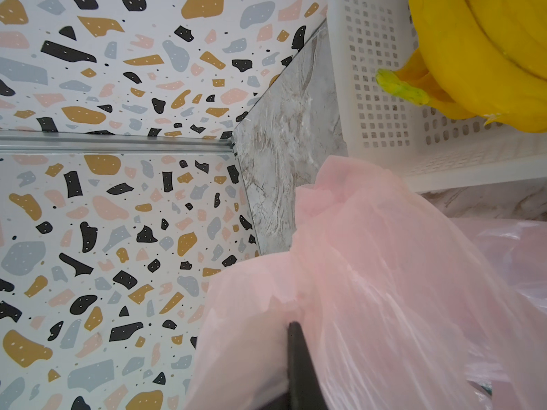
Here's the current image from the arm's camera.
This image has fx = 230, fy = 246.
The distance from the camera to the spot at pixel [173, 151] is 64 centimetres.
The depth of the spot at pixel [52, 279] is 48 centimetres.
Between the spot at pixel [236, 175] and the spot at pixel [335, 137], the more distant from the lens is the spot at pixel [236, 175].
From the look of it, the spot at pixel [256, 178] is 60 centimetres from the camera.
